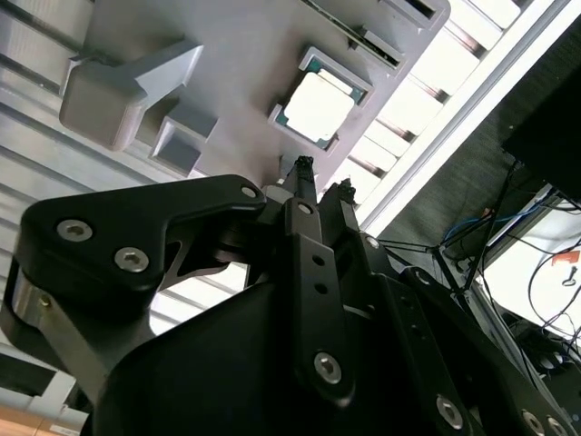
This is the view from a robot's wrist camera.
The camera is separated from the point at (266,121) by 29 cm.
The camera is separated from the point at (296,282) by 8 cm.
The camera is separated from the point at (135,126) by 16 cm.
